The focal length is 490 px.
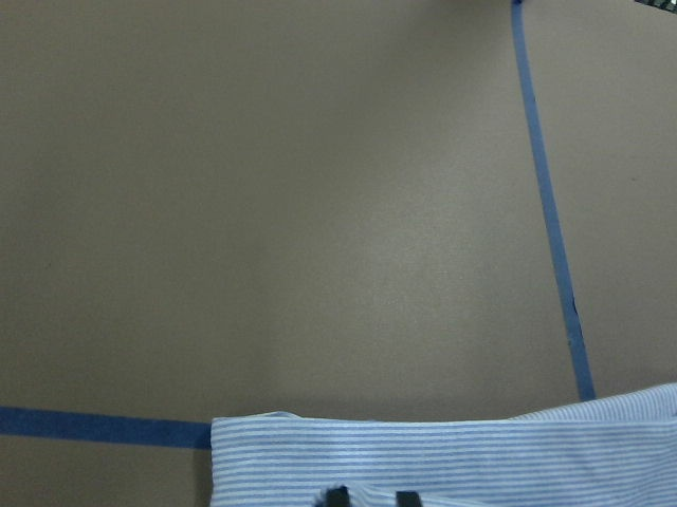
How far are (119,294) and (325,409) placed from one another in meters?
0.10

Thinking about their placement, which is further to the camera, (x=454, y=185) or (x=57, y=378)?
(x=454, y=185)

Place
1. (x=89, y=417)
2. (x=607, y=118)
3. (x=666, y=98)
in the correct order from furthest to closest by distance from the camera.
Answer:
(x=666, y=98) → (x=607, y=118) → (x=89, y=417)

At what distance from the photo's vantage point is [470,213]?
287 millimetres

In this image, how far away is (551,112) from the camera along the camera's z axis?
347mm

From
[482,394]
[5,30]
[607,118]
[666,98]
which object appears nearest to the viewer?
[482,394]

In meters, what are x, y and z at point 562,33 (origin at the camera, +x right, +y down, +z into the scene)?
(0.180, -0.181, 0.396)

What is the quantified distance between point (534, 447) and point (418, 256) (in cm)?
10.7

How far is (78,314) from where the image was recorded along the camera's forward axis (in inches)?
8.19

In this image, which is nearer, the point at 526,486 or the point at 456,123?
the point at 526,486

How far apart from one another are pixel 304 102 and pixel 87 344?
0.583 ft

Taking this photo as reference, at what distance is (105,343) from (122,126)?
117 mm

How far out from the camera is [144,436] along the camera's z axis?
0.19 meters

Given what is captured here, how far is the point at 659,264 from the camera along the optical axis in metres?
0.31

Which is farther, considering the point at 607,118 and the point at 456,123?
the point at 607,118

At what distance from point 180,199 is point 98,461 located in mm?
122

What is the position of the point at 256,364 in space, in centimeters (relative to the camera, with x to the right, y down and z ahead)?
(-3.6, 4.8, 21.7)

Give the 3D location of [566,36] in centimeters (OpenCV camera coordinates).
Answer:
(18.4, -17.8, 39.6)

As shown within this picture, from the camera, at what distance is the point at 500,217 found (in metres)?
0.29

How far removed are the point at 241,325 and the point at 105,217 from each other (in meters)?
0.08

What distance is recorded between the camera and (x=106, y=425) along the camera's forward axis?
0.19 meters

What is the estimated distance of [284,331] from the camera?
22.7 centimetres

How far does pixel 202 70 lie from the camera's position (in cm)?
28.5
